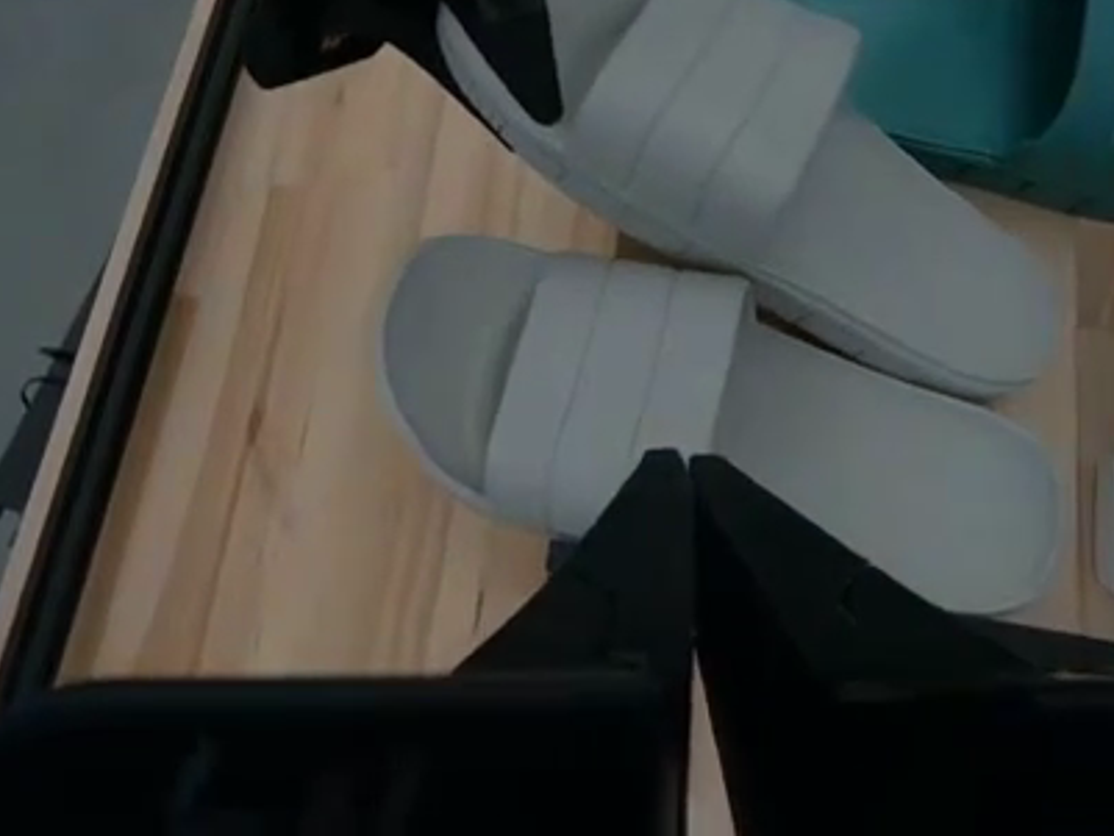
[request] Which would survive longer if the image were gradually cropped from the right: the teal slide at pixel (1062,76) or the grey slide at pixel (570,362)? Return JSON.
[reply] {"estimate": "the grey slide"}
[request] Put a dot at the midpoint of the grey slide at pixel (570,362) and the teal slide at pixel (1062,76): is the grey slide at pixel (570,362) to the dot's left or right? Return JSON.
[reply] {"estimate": "left"}
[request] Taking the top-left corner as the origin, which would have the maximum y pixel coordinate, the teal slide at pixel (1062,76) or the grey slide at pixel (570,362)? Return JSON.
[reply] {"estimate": "the grey slide"}
